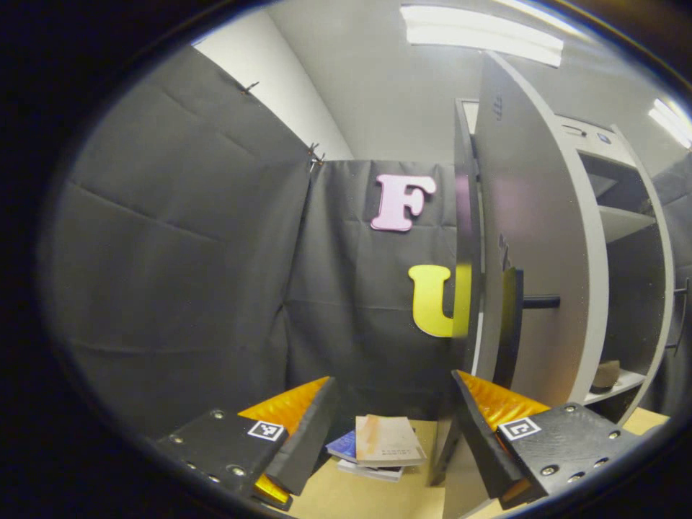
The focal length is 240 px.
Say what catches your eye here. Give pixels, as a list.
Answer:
- shoe cabinet (610, 238)
- floor (358, 497)

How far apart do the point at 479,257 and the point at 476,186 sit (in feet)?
0.507

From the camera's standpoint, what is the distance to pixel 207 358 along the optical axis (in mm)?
602

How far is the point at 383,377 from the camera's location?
862 millimetres

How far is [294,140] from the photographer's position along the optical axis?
1.091 m

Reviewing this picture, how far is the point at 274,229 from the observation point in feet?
3.219

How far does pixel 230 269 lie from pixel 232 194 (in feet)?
0.999

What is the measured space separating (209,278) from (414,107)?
2.679m

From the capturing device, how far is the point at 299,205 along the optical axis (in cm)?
115.4

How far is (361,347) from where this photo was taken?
0.917 m

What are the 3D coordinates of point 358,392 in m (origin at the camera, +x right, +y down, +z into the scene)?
(0.028, 0.657, 0.854)

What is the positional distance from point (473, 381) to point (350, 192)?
120.2 centimetres

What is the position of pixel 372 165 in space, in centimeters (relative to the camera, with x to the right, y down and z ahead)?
(13.6, -63.5, 126.0)

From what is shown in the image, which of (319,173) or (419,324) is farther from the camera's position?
(319,173)

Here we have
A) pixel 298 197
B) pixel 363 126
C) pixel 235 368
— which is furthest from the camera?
pixel 363 126

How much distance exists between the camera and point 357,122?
2437 mm

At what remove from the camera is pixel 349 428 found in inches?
31.26

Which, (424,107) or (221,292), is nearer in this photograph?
(221,292)
